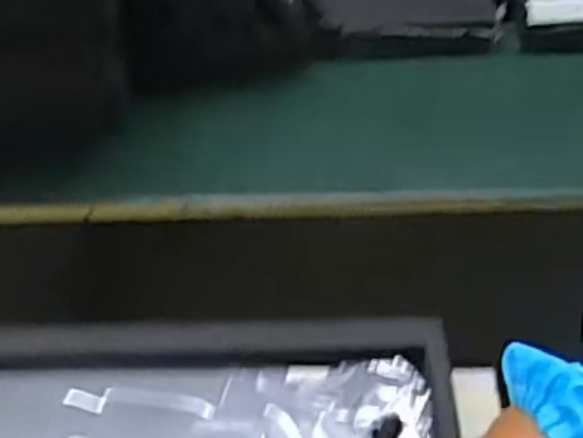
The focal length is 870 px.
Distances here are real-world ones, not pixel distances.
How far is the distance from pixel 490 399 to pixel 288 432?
12.7 centimetres

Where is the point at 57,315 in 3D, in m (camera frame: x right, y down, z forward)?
(-0.285, 0.117, 1.062)

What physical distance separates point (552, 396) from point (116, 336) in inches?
10.05

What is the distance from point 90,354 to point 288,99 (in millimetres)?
192

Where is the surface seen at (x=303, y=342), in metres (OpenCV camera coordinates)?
(0.007, 0.073, 0.512)

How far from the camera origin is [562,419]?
381mm

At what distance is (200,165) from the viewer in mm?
521

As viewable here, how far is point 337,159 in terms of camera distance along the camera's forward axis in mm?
526

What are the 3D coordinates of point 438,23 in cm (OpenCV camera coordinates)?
(8.8, -11.8, 51.7)

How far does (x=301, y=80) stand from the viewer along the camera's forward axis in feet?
1.715

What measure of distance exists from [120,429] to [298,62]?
0.240 metres

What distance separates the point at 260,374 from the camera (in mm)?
512

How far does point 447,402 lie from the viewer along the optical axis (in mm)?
497

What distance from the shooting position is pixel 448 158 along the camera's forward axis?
0.523 meters

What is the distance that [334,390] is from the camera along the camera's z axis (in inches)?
19.92

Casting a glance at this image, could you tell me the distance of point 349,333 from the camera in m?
0.512

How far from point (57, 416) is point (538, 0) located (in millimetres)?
377

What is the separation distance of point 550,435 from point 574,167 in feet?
0.611
